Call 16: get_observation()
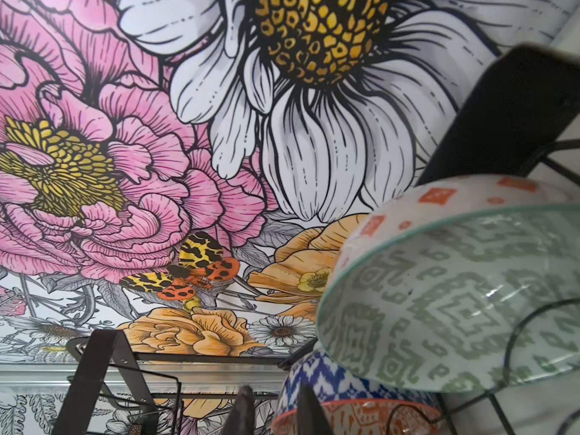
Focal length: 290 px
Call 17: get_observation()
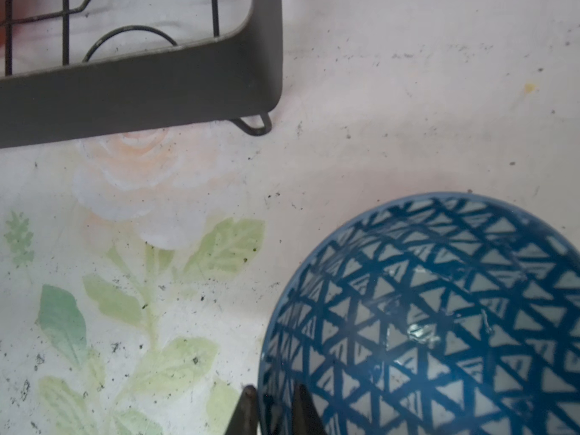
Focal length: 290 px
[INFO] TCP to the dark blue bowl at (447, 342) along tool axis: 32 mm
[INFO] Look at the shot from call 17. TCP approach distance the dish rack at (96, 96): 65 mm
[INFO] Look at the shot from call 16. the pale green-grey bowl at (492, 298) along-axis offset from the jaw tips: 57 mm
